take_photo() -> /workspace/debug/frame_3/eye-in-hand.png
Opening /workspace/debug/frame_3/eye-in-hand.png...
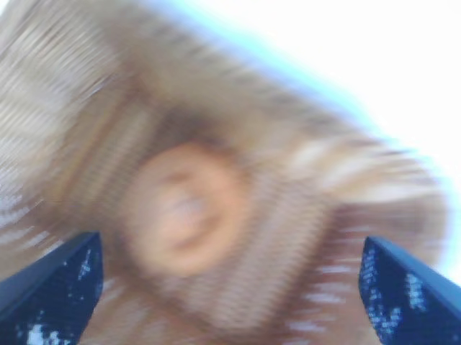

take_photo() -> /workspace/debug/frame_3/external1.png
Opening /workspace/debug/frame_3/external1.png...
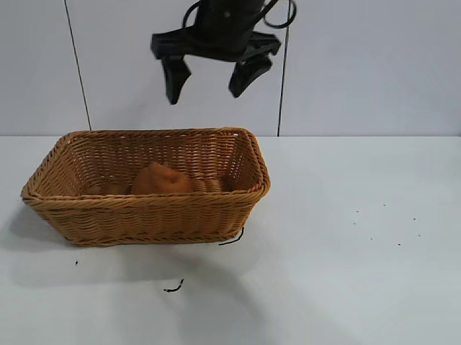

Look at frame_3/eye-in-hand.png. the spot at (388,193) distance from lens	0.300 m.
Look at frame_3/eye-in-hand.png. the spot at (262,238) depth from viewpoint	0.298 m.
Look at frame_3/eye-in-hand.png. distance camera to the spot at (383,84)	0.316 m.
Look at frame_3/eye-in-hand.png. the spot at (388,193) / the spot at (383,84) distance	0.093 m.
